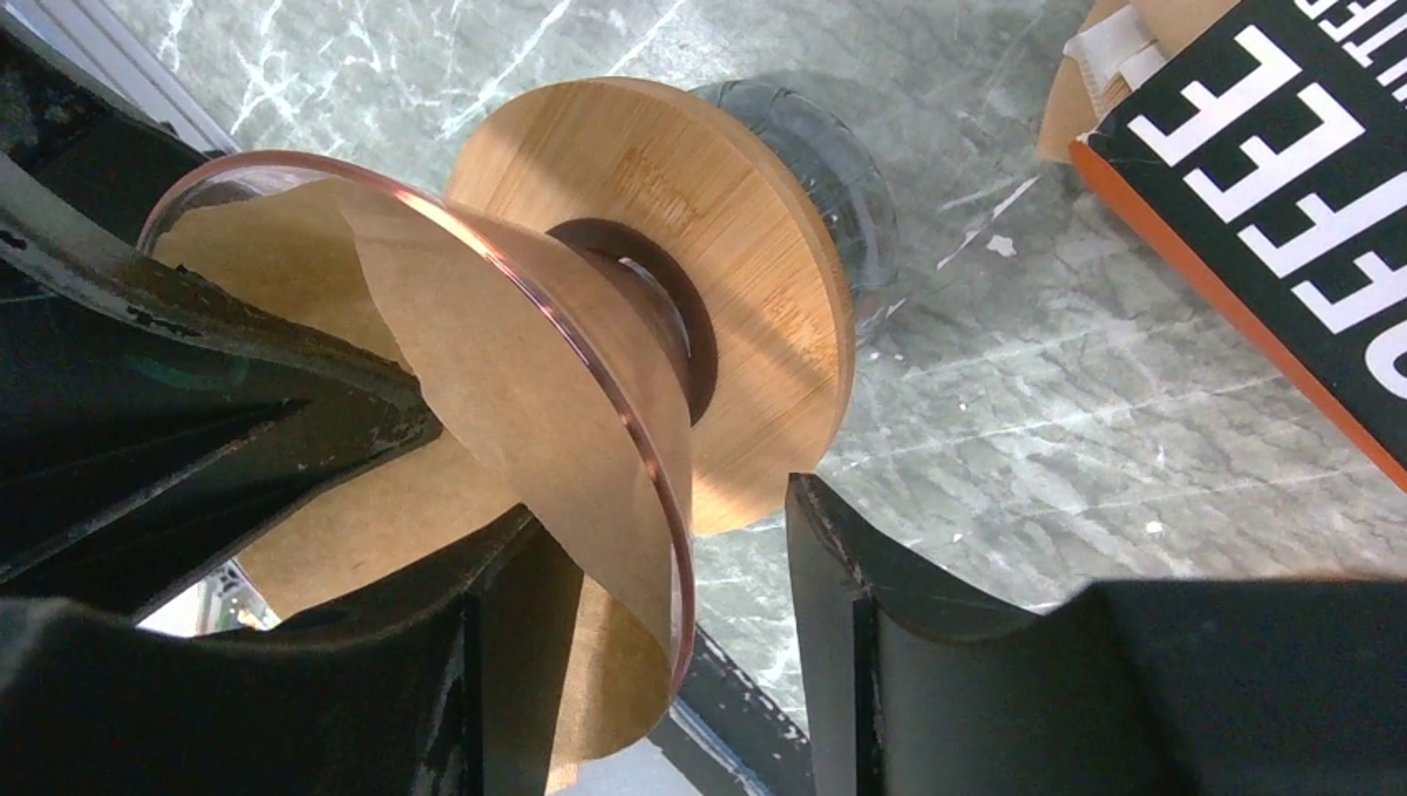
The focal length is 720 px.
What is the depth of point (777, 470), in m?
0.17
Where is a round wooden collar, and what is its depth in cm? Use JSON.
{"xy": [613, 150], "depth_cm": 15.8}
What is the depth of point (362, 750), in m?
0.06
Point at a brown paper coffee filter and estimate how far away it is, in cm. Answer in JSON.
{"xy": [271, 247], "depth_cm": 11.8}
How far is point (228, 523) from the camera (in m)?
0.12
